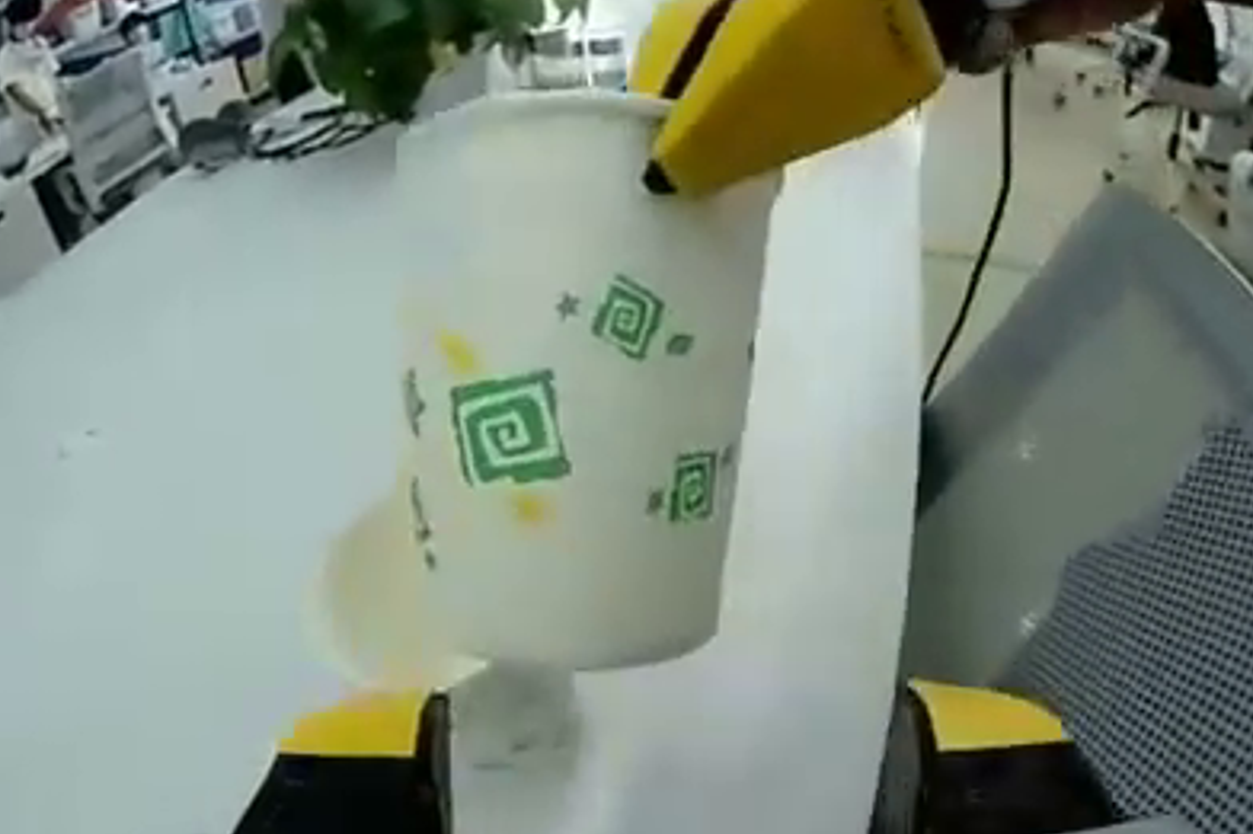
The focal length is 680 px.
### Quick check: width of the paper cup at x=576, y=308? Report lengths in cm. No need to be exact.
roughly 6 centimeters

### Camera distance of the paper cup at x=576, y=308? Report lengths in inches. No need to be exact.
About 4 inches from the camera.

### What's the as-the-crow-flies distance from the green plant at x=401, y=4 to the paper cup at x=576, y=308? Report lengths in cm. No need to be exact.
About 71 centimeters.

